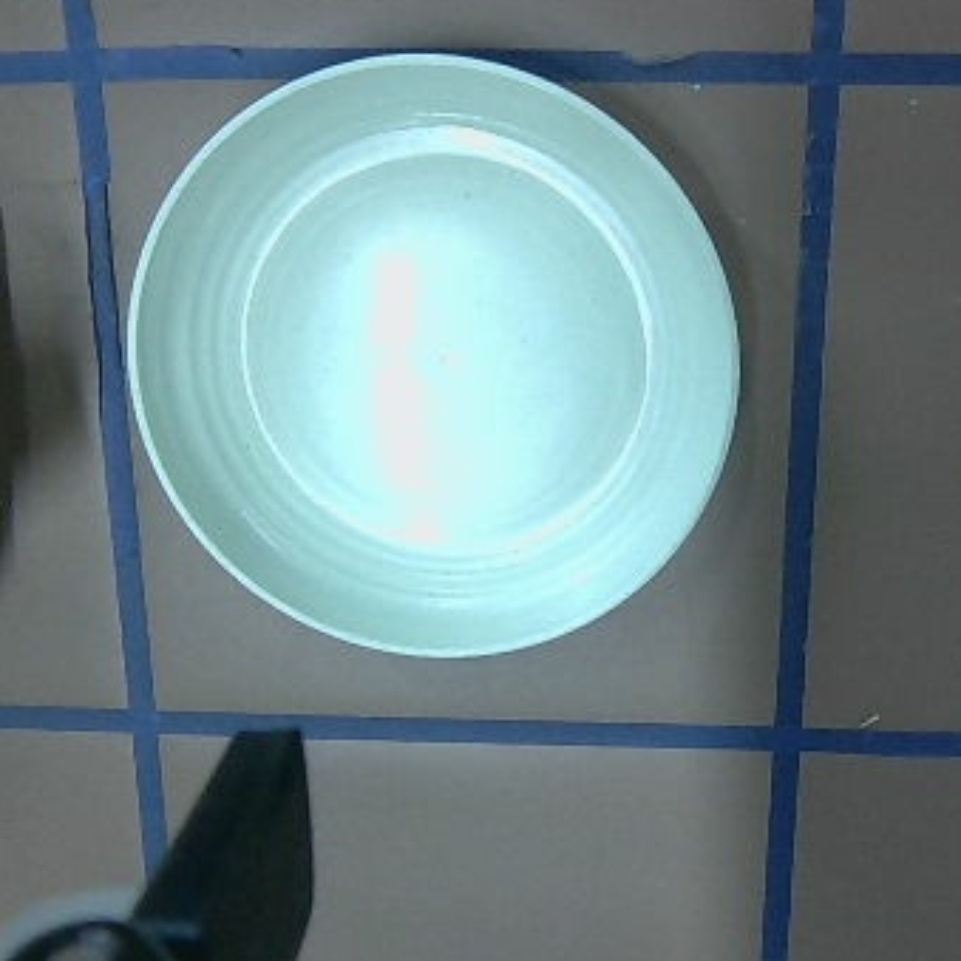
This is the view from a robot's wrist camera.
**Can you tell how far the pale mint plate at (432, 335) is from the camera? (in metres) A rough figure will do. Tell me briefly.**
From the lens, the pale mint plate at (432, 335) is about 0.44 metres away.

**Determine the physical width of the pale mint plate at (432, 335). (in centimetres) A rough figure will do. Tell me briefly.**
The breadth of the pale mint plate at (432, 335) is about 20 centimetres.

